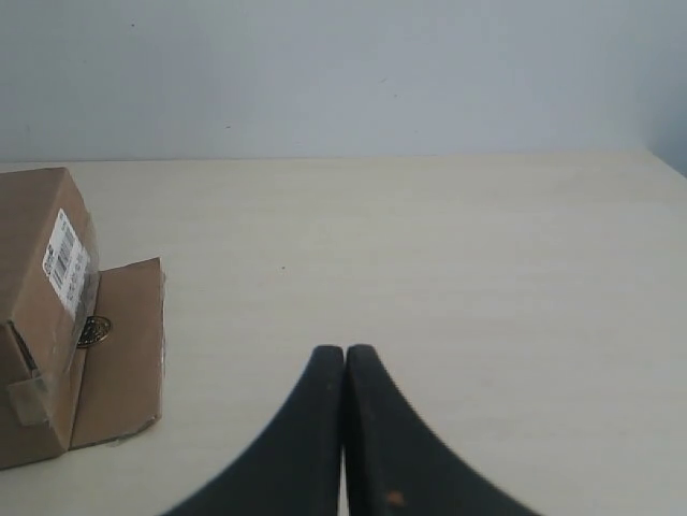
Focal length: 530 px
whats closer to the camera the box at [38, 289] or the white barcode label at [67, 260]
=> box
